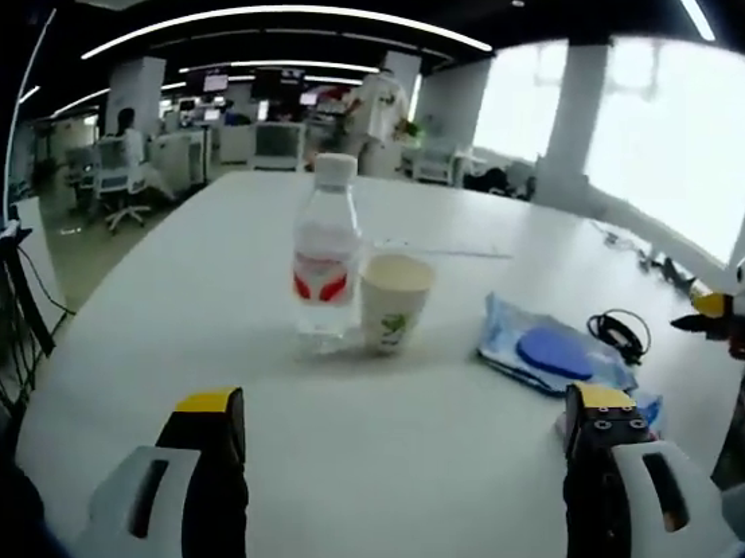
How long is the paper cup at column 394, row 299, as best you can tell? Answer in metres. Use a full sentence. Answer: The physical length of the paper cup at column 394, row 299 comes to roughly 0.099 m.
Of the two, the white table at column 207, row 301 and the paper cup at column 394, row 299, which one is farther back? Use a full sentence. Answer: Seen from the camera, of the white table at column 207, row 301 and the paper cup at column 394, row 299 the further one is the white table.
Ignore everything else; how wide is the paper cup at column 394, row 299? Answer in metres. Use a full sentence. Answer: A gripper closing on the paper cup at column 394, row 299 needs an opening of about 0.059 m.
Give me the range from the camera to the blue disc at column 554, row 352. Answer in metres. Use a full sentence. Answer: In camera coordinates, the blue disc at column 554, row 352 has a depth of 0.293 m.
